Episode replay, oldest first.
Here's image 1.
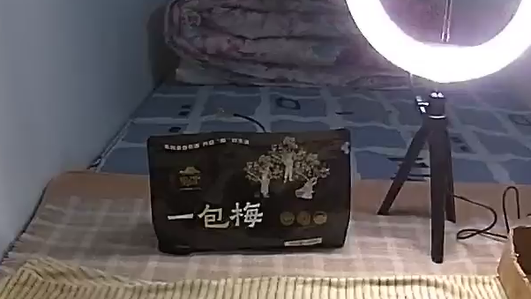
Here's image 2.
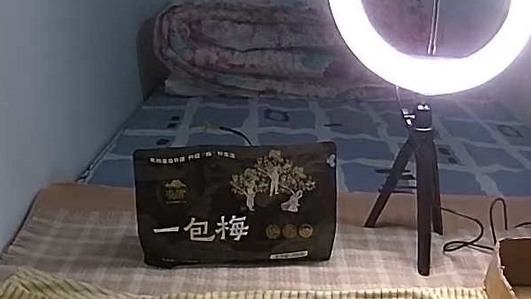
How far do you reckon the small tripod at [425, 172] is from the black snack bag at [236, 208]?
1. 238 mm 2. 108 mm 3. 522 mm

1. 238 mm

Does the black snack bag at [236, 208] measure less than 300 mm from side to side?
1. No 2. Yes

2. Yes

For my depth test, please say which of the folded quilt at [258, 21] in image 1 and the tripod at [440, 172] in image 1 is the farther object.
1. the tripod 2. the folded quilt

2. the folded quilt

